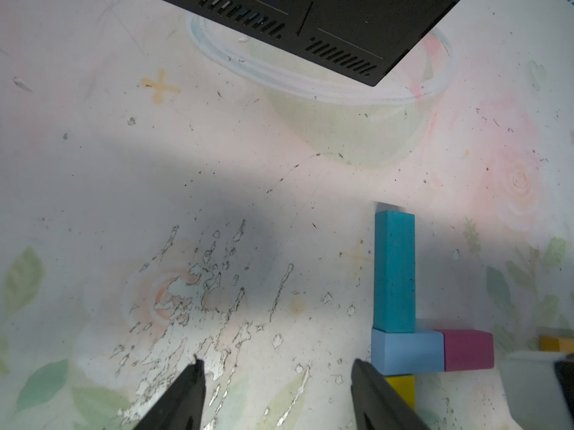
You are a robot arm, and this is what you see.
Of point 329,257 and point 382,113, nearest the camera position is point 329,257.
The camera is separated from point 322,46 by 195 millimetres.
From the viewpoint of this photo, point 28,225 is 129 millimetres away.
